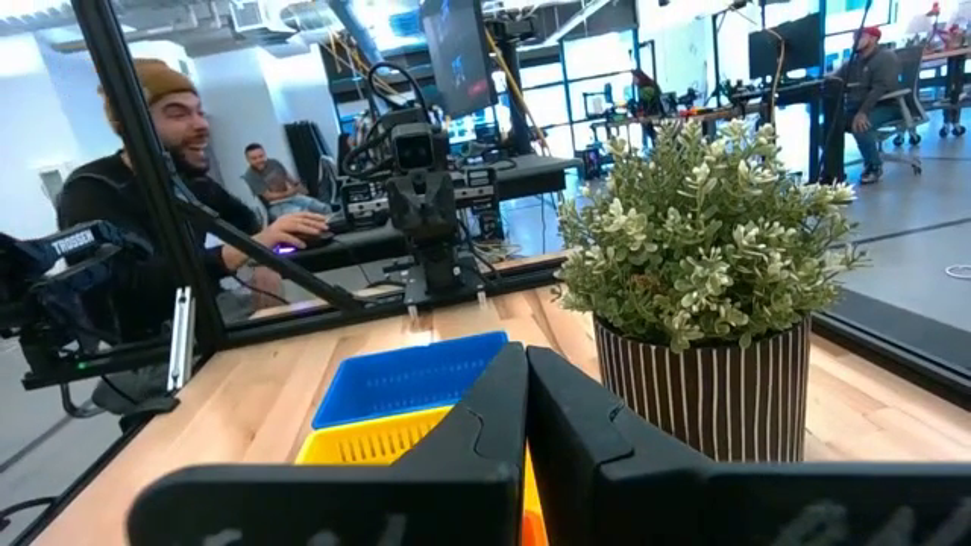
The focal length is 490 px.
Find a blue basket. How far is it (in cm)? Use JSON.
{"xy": [405, 379], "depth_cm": 47.3}
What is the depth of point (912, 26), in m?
3.528
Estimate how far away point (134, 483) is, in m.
0.450
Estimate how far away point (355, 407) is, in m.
0.447
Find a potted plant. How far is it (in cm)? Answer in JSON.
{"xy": [703, 266], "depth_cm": 25.3}
